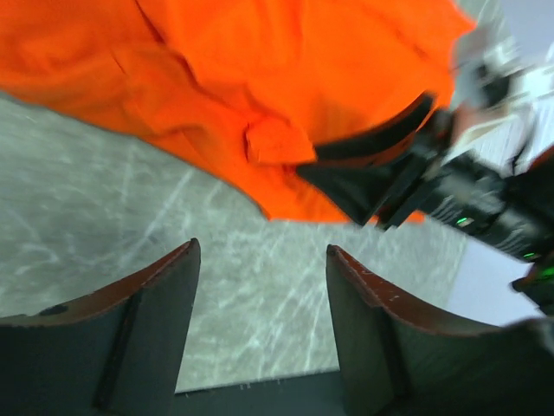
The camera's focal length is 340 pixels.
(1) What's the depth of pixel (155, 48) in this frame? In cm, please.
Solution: 22.3cm
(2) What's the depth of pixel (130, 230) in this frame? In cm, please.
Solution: 26.3cm
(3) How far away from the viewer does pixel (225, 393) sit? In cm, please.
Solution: 37.4cm
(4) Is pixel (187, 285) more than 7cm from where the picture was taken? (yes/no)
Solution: Yes
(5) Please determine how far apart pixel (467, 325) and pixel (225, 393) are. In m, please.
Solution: 0.370m
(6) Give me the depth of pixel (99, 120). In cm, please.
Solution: 22.3cm
